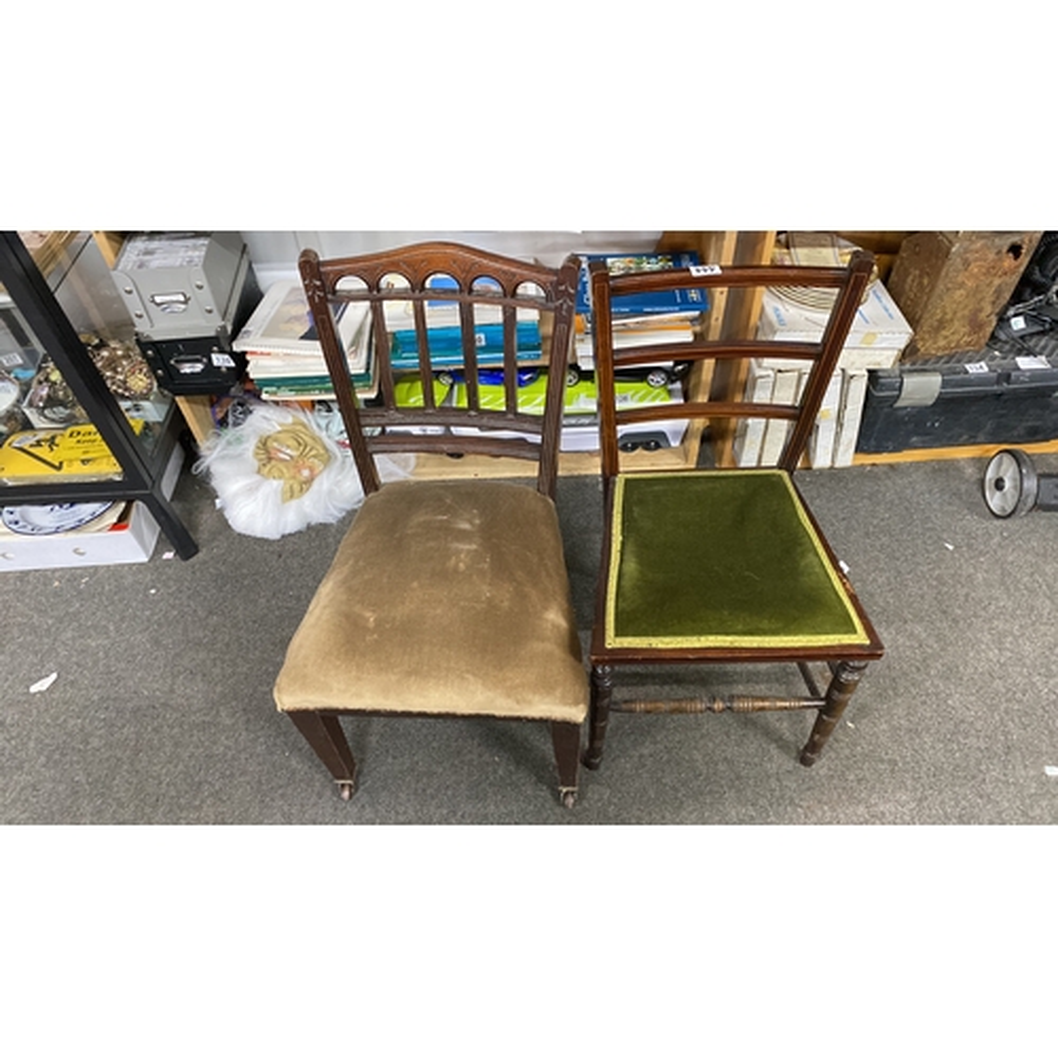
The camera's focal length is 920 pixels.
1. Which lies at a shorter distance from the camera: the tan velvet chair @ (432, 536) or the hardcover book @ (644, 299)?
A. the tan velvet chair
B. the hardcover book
A
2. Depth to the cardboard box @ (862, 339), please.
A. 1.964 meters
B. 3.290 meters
A
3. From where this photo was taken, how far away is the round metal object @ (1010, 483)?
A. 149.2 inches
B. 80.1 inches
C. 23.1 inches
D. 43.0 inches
B
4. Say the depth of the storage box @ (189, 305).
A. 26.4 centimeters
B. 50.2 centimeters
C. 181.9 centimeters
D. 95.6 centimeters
C
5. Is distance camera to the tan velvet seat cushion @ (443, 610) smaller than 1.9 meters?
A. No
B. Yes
B
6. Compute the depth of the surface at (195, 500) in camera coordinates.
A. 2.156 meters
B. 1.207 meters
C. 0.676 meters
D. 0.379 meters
A
